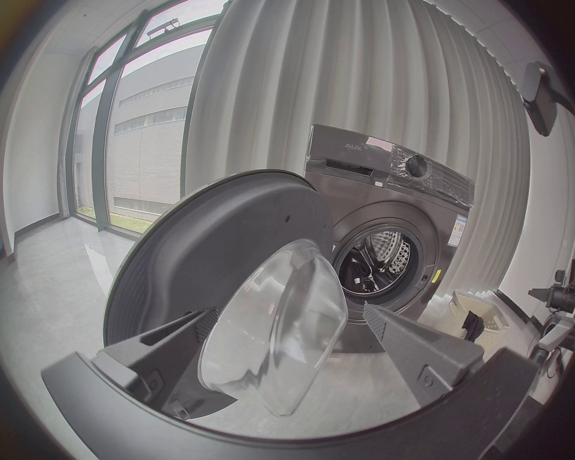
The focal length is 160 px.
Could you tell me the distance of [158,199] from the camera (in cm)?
96.2

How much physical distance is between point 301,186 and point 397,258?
2.524 feet

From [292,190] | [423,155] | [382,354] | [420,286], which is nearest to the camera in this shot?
[292,190]

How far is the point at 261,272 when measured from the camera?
6.00 inches

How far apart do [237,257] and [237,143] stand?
772mm

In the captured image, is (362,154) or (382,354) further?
(382,354)

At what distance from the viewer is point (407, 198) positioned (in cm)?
35.3

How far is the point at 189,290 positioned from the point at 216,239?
4.0 centimetres

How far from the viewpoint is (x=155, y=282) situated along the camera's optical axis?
0.08m

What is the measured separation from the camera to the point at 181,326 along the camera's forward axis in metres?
0.06

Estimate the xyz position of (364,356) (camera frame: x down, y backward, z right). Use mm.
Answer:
(600, -556, 364)

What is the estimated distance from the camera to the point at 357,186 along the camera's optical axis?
36.4 centimetres

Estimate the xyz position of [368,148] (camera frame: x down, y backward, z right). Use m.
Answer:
(-0.199, -0.330, 0.201)

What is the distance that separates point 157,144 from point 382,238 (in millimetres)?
1589

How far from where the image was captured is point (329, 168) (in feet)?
1.18

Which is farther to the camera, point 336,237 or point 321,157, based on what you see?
point 336,237

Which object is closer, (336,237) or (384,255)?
(336,237)

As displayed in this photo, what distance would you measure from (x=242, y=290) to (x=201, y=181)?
833 mm

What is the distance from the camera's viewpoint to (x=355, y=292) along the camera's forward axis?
22.24 inches

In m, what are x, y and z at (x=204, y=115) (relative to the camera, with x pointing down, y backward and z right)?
(-0.610, -0.655, -0.443)

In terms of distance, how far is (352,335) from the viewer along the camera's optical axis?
0.52 meters

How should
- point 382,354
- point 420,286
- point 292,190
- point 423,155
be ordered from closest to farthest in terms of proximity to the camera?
point 292,190 → point 423,155 → point 420,286 → point 382,354

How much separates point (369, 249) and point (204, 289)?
2.525 ft
